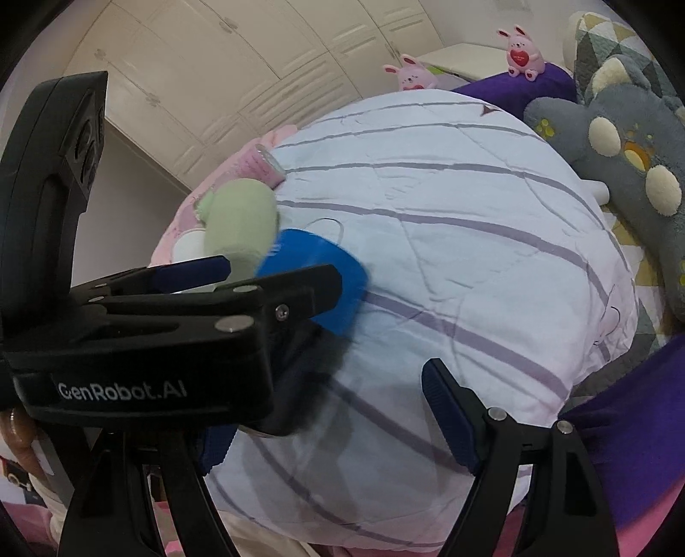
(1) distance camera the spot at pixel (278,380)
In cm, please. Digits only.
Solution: 13.2
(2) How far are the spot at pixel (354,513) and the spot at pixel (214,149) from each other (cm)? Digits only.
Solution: 226.6
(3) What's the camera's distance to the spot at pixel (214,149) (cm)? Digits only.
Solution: 170.8
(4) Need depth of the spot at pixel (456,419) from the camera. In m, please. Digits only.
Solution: 0.077
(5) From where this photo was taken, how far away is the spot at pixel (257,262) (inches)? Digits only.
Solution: 8.6
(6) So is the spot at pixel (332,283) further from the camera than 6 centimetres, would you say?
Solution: Yep.
